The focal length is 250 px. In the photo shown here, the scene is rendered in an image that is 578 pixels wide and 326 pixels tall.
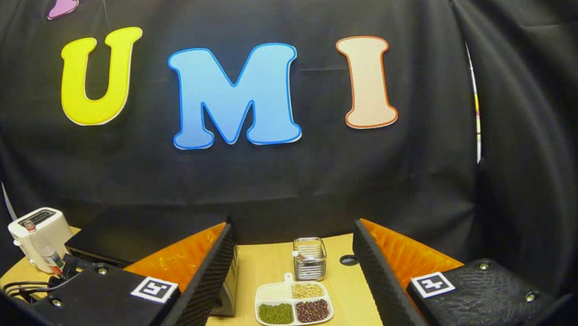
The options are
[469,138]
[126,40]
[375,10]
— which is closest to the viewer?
[126,40]

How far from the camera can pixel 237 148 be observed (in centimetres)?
58.4

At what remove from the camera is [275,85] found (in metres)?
0.554

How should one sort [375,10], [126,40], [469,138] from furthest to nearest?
[469,138] > [375,10] > [126,40]

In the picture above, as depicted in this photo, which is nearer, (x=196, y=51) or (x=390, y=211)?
(x=196, y=51)

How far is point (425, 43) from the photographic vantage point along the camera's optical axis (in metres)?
0.568

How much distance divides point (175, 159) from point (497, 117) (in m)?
0.920

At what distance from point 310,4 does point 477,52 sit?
0.549m

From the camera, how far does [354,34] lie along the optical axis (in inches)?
21.64

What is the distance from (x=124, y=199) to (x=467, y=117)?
1.059 metres

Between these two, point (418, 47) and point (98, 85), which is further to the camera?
point (418, 47)

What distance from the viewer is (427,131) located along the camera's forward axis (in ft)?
2.079

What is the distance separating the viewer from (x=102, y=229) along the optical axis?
57.9 centimetres

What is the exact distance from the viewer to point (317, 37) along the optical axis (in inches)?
21.26

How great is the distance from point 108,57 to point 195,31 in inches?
10.47

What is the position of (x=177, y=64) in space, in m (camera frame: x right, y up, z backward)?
(-0.275, 0.261, -0.504)

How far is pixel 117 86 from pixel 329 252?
772 millimetres

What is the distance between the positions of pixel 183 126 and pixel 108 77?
277 millimetres

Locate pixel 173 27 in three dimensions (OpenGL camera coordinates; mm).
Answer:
(-298, 374, -478)

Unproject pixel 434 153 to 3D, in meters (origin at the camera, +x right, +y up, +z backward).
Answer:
(0.438, 0.016, -0.648)

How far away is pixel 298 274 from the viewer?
531 millimetres

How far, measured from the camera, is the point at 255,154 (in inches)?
23.36

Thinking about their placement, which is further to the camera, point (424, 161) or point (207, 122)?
point (424, 161)
